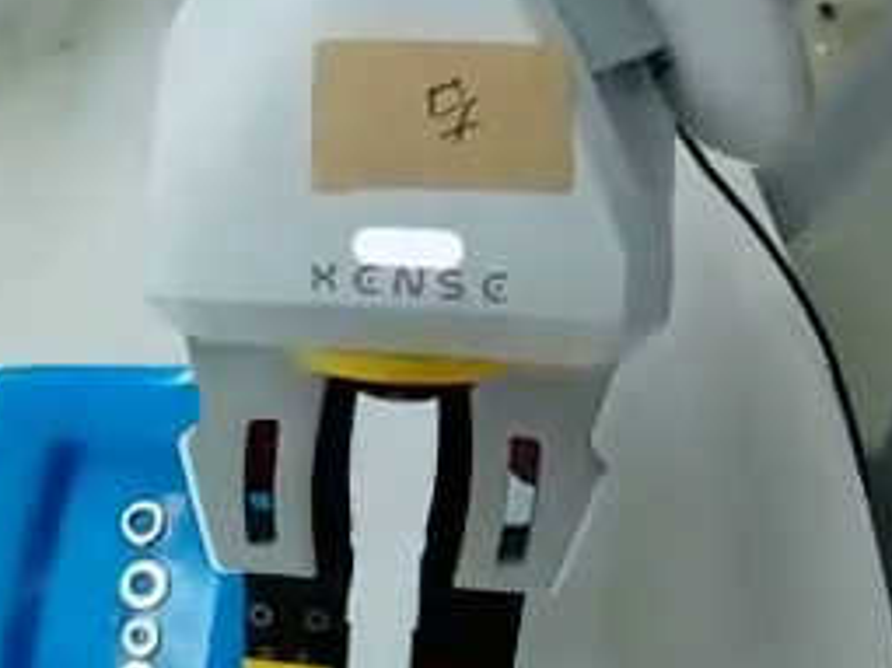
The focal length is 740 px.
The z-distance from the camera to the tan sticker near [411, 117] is 0.07 meters.
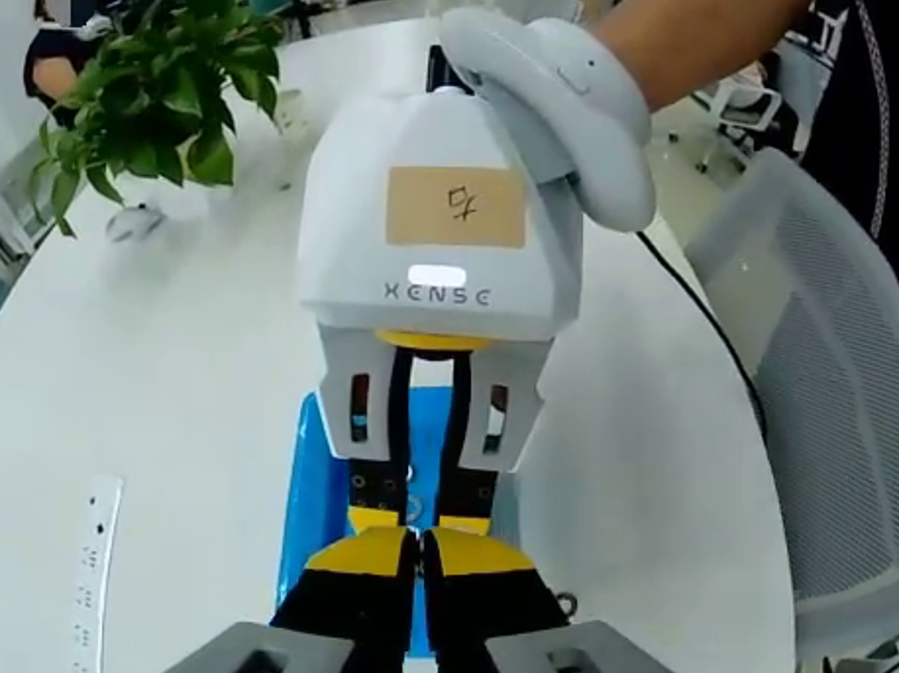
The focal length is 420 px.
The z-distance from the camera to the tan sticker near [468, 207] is 0.07 meters.
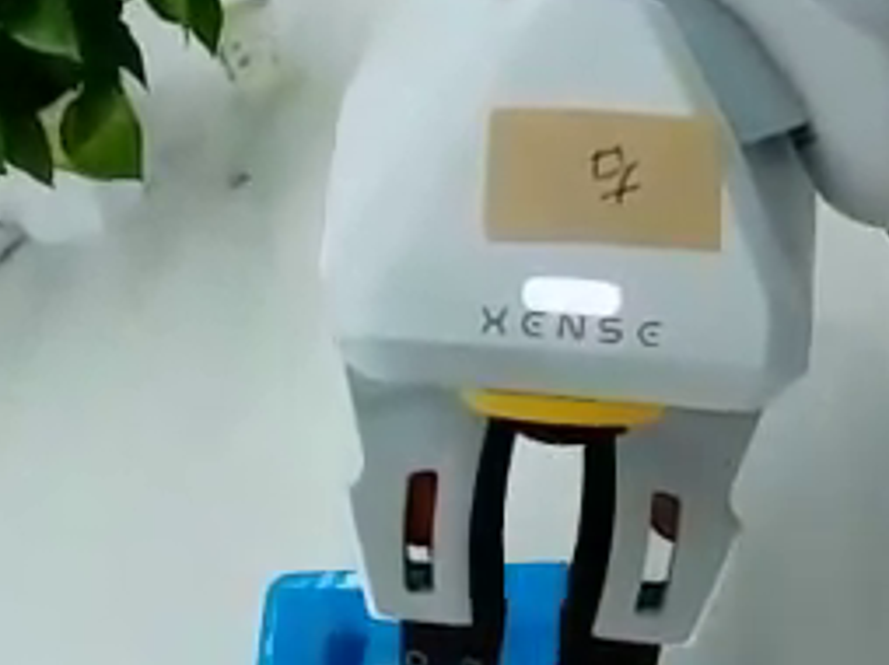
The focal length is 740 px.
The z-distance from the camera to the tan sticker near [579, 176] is 0.08 meters.
